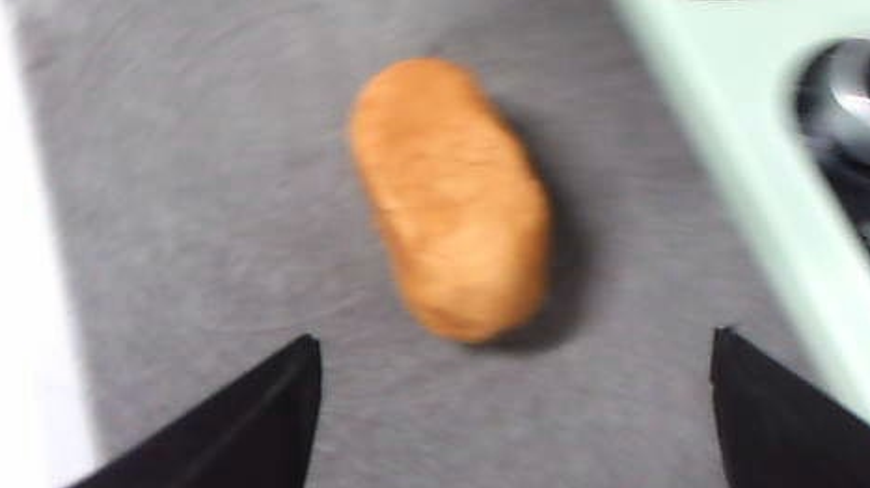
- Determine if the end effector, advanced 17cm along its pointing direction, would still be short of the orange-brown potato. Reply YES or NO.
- NO
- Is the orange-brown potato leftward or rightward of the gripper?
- left
